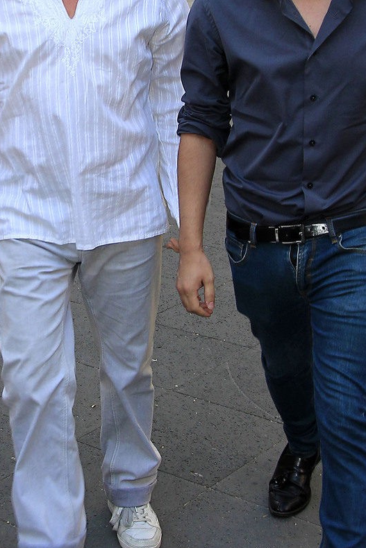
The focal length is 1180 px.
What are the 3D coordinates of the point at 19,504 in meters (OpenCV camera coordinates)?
(-0.45, 0.64, 3.29)

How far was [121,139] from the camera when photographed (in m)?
3.29

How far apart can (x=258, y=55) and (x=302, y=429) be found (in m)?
1.31

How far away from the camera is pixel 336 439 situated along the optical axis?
2.97 meters

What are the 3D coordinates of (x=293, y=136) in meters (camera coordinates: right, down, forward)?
(0.28, -0.35, 3.02)

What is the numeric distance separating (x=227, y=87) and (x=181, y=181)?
290 millimetres

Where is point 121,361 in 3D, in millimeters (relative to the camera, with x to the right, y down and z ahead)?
(-180, 258, 3493)

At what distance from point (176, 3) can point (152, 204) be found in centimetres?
59

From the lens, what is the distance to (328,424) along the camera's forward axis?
2.98m

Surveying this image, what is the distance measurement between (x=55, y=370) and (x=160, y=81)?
903mm

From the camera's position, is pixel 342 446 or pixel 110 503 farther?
pixel 110 503

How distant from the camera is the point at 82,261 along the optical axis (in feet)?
11.0

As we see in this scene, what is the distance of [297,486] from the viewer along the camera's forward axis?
3.83m

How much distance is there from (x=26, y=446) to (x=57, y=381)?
197 mm

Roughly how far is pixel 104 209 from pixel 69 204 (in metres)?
0.10

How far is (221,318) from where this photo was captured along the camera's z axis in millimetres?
5569

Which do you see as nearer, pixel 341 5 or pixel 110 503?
pixel 341 5

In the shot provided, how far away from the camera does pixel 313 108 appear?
2997 mm

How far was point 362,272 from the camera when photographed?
9.94ft

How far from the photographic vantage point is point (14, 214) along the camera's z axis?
3252 millimetres
